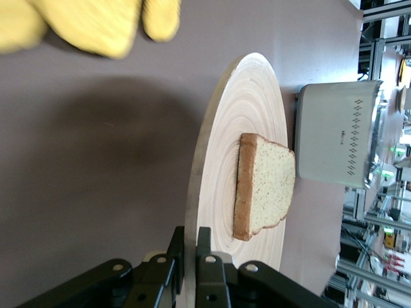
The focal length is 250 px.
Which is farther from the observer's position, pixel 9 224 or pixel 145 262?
pixel 9 224

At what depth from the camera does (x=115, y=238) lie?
0.286m

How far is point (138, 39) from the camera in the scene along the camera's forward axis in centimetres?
27.7

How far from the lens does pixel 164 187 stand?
0.333m

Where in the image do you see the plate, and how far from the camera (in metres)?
(244, 103), 0.251 metres

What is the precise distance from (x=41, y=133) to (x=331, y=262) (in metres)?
1.309

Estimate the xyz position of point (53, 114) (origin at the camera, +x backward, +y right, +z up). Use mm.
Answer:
(-223, -139, 38)

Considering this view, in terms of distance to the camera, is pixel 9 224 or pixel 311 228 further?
pixel 311 228

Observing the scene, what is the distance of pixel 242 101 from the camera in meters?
0.246

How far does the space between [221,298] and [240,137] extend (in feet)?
0.641

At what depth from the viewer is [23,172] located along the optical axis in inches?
8.32

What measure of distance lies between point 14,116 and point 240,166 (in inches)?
8.19

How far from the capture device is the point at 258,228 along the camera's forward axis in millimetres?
285

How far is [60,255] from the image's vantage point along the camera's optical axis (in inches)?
9.56

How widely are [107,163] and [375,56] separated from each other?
193.2cm

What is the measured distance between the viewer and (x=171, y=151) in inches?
13.13

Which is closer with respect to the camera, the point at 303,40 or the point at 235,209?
the point at 235,209

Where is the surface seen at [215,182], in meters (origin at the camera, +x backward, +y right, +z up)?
(-0.229, 0.008, -0.024)
